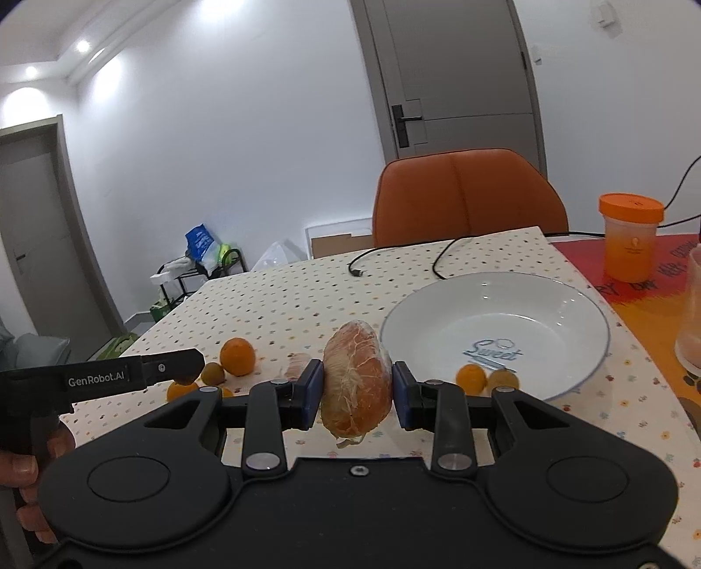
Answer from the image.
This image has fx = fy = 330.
What depth does the camera see point (130, 412) at? Reply in plain English. Looks like 0.288 m.
What depth does the camera see point (384, 27) at? Reply in plain English. Looks like 1.289 m.
What depth does the camera see point (307, 385) at? Reply in plain English. Looks like 0.105 m.
What depth does the camera see point (437, 166) at? Reply in plain English. Looks like 0.715 m.
What depth does the camera see point (589, 302) at? Reply in plain English. Looks like 0.251 m.
